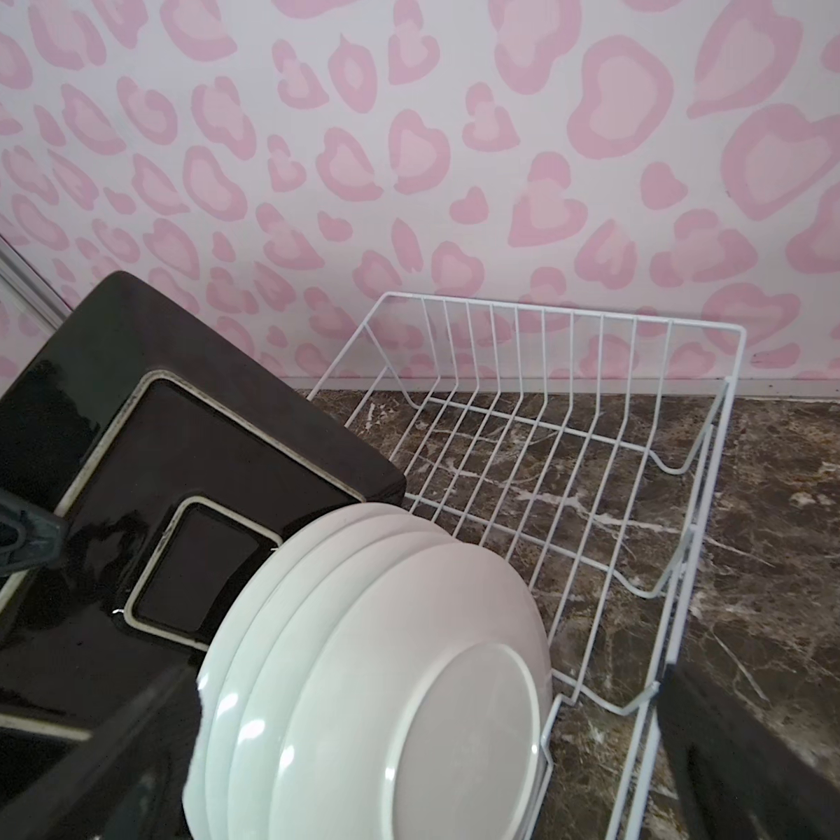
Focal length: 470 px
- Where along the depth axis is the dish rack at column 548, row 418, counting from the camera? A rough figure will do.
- 489 mm
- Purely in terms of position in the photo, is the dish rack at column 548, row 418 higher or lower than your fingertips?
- Higher
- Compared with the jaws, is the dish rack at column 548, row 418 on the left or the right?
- Right
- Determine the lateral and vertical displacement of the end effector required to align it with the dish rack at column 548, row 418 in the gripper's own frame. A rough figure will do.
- Right 126 mm, then down 127 mm
